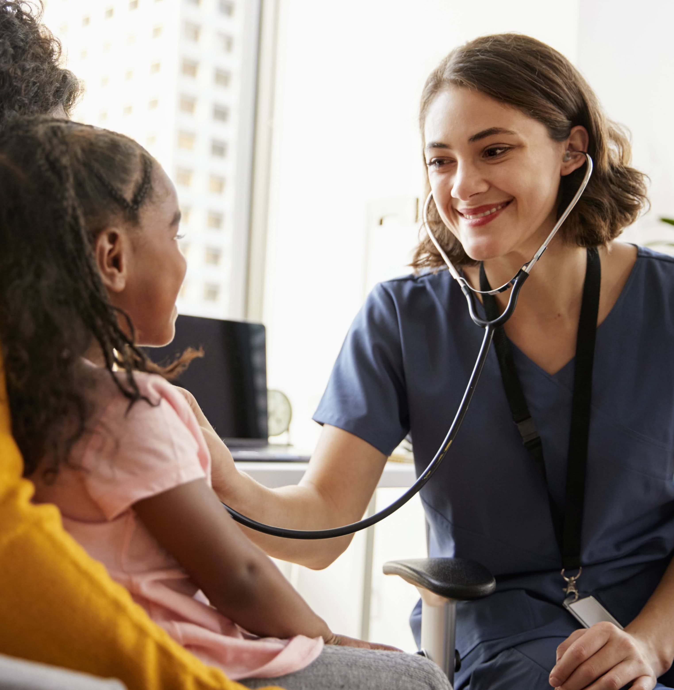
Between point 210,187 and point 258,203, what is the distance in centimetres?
23

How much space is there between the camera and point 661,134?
2.04m

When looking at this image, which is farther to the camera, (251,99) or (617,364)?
(251,99)

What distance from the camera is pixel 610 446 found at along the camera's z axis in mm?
1125

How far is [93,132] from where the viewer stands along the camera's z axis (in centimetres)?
60

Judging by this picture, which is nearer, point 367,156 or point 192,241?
point 367,156

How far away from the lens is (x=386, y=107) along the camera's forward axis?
2.53 metres

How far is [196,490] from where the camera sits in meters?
0.55

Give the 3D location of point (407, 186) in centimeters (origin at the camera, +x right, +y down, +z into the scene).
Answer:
(23, -51, 235)

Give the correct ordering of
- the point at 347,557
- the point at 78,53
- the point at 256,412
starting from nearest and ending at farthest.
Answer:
the point at 256,412
the point at 347,557
the point at 78,53

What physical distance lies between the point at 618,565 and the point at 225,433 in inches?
41.5

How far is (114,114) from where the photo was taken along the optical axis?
9.93 feet

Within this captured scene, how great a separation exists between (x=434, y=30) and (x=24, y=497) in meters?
2.24

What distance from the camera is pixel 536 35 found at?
6.93 feet

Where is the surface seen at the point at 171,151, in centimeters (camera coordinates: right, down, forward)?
(-68, -79, 302)

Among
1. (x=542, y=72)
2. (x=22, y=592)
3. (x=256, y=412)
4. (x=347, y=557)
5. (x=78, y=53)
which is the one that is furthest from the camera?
(x=78, y=53)

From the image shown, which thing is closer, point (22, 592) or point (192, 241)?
point (22, 592)

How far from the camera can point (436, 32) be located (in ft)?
7.69

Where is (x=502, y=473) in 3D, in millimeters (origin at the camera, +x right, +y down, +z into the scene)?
(254, 198, 1139)

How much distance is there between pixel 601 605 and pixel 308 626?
63 centimetres

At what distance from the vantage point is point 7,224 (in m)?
0.54

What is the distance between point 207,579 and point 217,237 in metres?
2.79

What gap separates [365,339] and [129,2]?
2.43 meters
